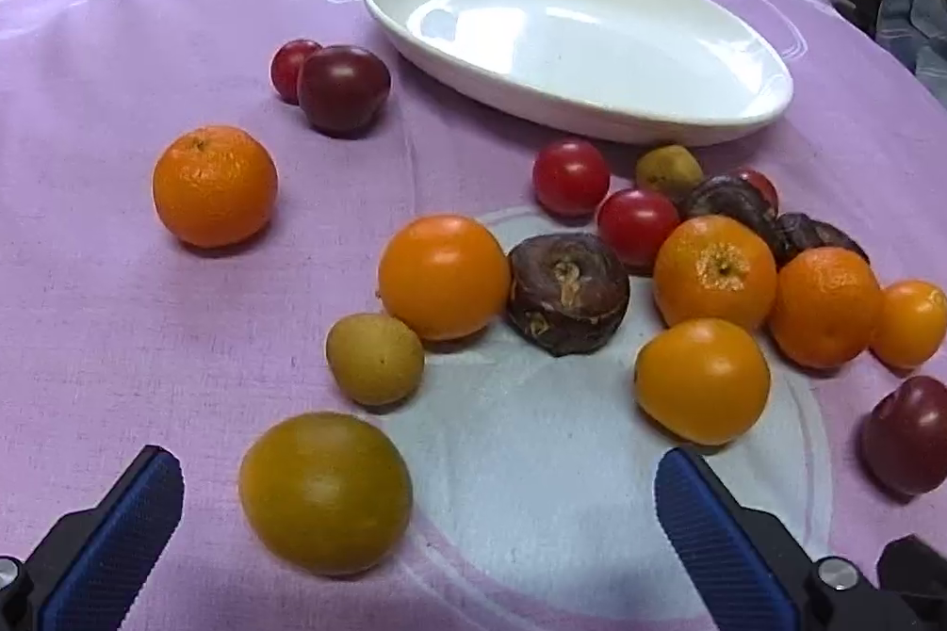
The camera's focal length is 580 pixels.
distance camera the dark red tomato @ 569,179
(in centimetres) Roughly is fine.
21 cm
open gripper how much for the dark red tomato @ 569,179, in centimetres? Roughly is fine.
3 cm
